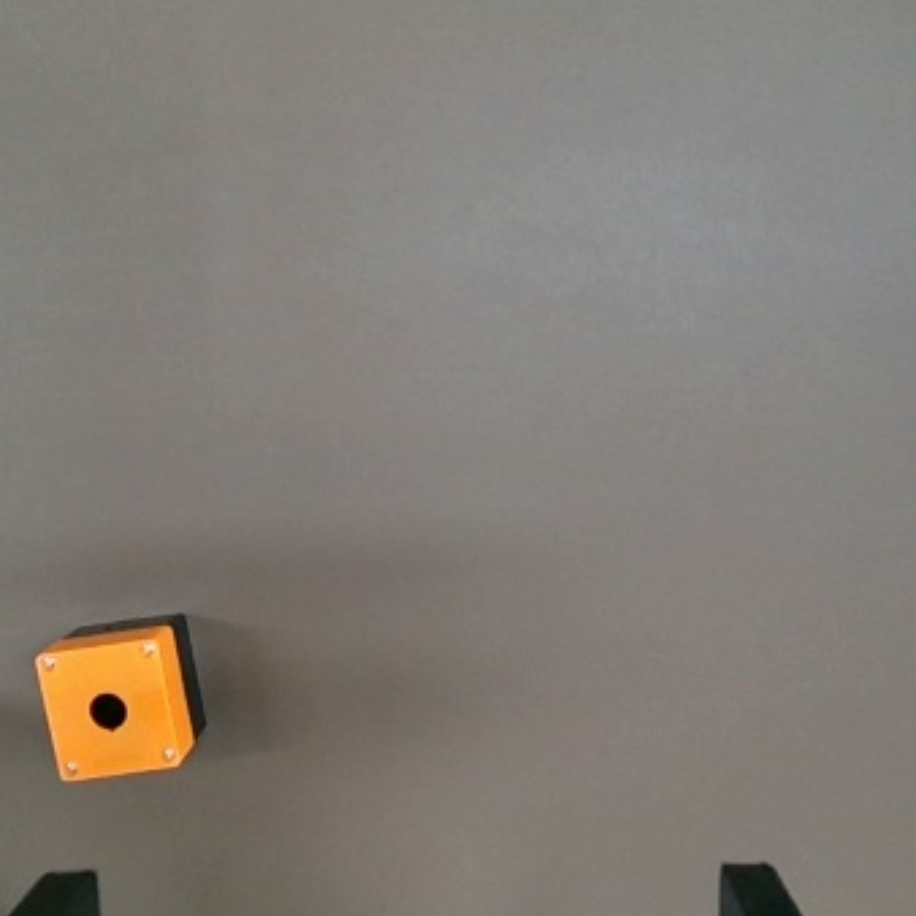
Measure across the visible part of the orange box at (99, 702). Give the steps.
Real span ≈ 8.5 cm
Opposite edges: (46, 711), (195, 686)
Span in the image = √((195 − 46)² + (711 − 686)²) = 151 px
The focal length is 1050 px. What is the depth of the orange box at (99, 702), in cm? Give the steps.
Depth = focal length × real span ÷ span in the image = 1050 × 8.5 ÷ 151 = 59.1 cm
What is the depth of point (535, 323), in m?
0.63
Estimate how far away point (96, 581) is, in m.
0.65
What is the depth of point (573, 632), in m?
0.66
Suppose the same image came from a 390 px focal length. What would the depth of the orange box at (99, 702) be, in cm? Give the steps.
Depth = focal length × real span ÷ span in the image = 390 × 8.5 ÷ 151 = 22.0 cm
